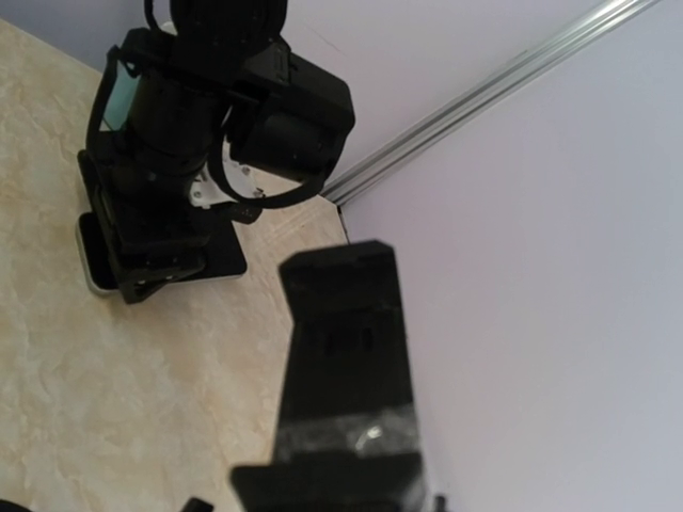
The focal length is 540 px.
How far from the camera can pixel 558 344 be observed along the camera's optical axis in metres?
0.658

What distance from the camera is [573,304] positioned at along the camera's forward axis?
0.660 metres

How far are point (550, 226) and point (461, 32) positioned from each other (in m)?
0.290

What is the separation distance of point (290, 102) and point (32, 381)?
0.243m

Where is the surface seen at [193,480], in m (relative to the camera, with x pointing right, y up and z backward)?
(-0.109, -0.171, -0.391)

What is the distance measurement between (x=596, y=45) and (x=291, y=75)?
62.9 centimetres

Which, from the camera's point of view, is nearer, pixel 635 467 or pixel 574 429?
pixel 635 467

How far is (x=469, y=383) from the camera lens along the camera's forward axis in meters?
0.712

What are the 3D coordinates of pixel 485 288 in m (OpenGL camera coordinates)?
(0.206, -0.044, -0.737)

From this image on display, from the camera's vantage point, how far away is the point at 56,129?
1.480 feet

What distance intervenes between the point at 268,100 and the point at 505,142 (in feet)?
1.859

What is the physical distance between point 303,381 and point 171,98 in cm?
22.3

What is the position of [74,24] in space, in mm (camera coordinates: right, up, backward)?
(-285, 253, -532)

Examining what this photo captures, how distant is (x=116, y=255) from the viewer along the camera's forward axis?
1.125 feet

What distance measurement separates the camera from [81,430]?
13.27 inches

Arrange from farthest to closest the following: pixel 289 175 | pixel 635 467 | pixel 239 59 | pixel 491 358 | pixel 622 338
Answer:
pixel 491 358
pixel 622 338
pixel 635 467
pixel 289 175
pixel 239 59

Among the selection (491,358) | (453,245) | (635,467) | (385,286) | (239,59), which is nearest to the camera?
(385,286)

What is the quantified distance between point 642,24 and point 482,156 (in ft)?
1.022

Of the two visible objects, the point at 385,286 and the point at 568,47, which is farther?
the point at 568,47

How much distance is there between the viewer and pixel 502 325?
709 millimetres

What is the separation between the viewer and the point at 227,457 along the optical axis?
0.432 m

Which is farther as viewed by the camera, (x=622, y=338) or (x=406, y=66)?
(x=406, y=66)

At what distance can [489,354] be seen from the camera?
0.707 m
